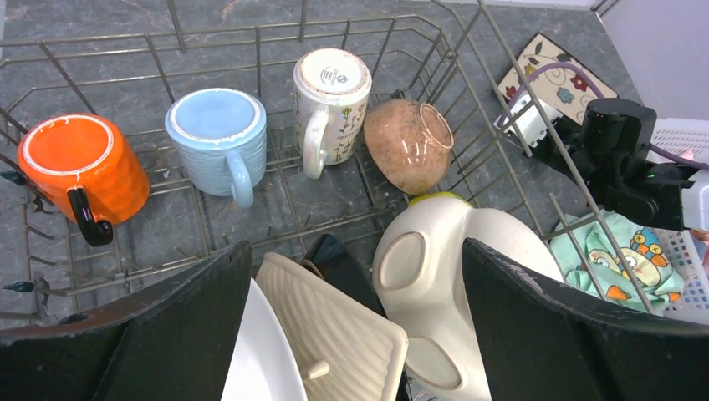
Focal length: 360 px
in this photo, which way does the orange mug have to slide to end up at the speckled tan glazed bowl located at (407, 129): right or left? Return JSON. -> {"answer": "right"}
gripper goes 72 millimetres forward, fingertips past the orange mug? Return JSON. -> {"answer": false}
